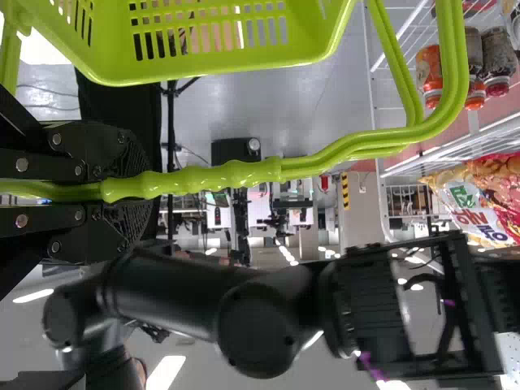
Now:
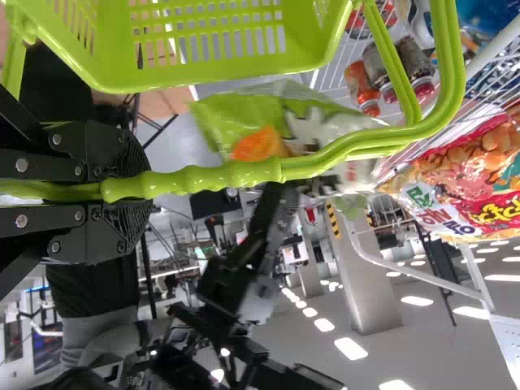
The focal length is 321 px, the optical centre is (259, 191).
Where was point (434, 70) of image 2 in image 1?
[514, 70]
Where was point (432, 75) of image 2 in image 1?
[510, 76]
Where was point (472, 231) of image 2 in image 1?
[504, 239]
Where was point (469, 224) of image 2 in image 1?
[504, 232]
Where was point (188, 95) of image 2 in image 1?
[236, 40]
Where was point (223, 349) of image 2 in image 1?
hidden
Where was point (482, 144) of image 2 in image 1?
out of view
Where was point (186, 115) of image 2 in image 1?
hidden
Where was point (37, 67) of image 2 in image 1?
out of view
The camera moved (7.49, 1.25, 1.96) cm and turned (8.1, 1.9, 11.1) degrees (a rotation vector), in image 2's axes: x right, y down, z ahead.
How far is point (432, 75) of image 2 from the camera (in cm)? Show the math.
In image 1: (510, 76)
Lens distortion: small
With the camera's turn undone = (510, 76) rotated by (-8.1, -1.9, -11.1) degrees = (462, 86)
Parallax in x = 462 - 432 = 30 px
Pixels from centre = 462 - 259 = 203 px
Depth = (focal length * move right - pixels from centre * move ahead) / parallax = (321 * 7.49 - 203 * 1.96) / 30 = (2404.29 - 397.88) / 30 = 2006.41 / 30 = 66.9 cm
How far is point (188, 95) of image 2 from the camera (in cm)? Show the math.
In image 1: (236, 40)
Lens distortion: small
With the camera's turn undone = (236, 40) rotated by (-8.1, -1.9, -11.1) degrees = (204, 99)
Parallax in x = 204 - 188 = 16 px
Pixels from centre = 204 - 259 = -55 px
Depth = (focal length * move right - pixels from centre * move ahead) / parallax = (321 * 7.49 - (-55) * 1.96) / 16 = (2404.29 - (-107.8)) / 16 = 2512.09 / 16 = 157.0 cm
